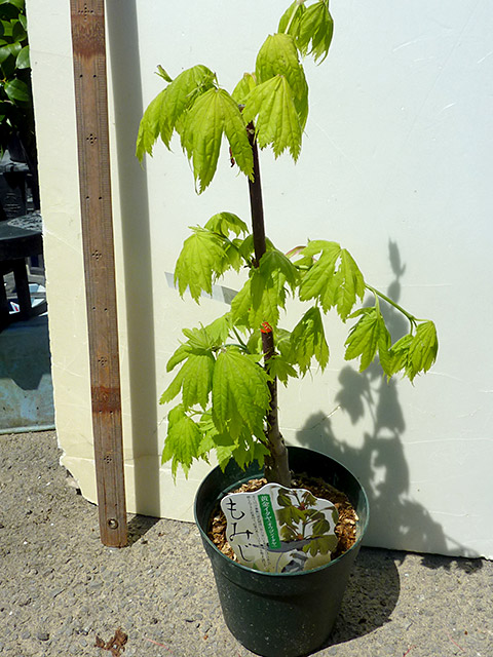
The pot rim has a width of 15 centimetres.
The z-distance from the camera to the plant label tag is 87 centimetres.
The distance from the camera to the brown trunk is 83 centimetres.
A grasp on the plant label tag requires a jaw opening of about 10 centimetres.
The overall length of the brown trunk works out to 34 centimetres.
